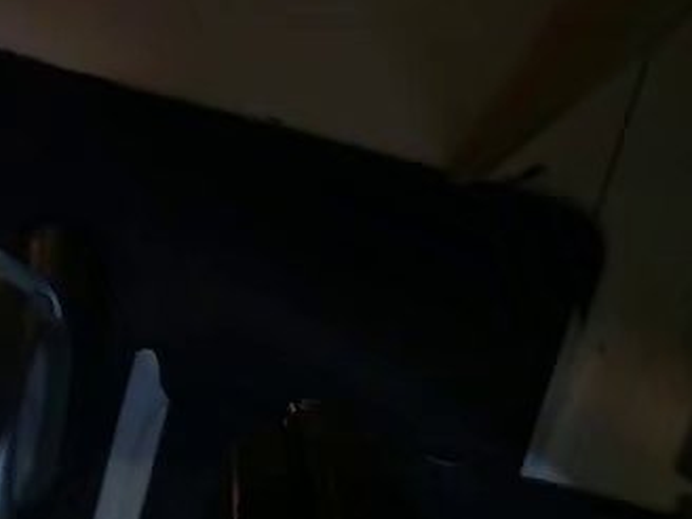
The range from the camera to point (479, 161) is 59.4cm.
In camera coordinates, point (125, 165) has a depth of 60.1cm.
Looking through the camera, point (431, 391) is about 64.7cm away.
Measured from the camera, the closer of point (220, 513) and point (304, 298) is point (220, 513).
The estimated depth of point (638, 140) from the camera is 66.2cm.
Point (416, 140) appears at a camera distance of 63.2cm.
